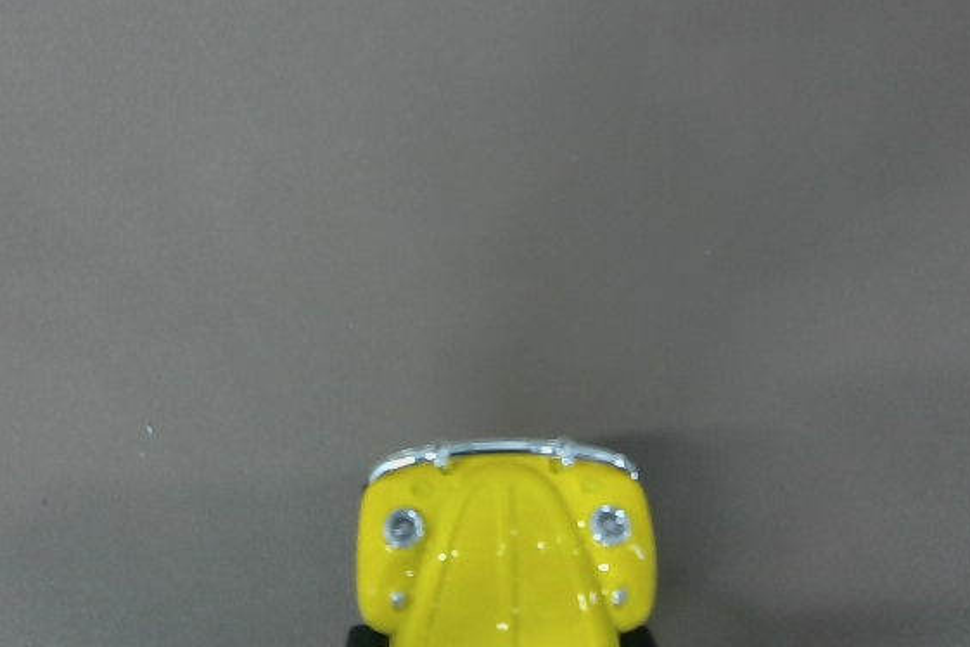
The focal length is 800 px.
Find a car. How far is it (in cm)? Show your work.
Position in the image: (497, 542)
Opposite edges: (358, 543), (654, 543)
Span in pixels = 654 - 358 = 296 px
Real span ~ 4.8 cm
Distance from the camera = focal length * real span / span in pixels = 800 * 4.8 / 296 = 13.0 cm
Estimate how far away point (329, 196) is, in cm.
17.1
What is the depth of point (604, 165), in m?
0.174
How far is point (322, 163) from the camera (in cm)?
17.0
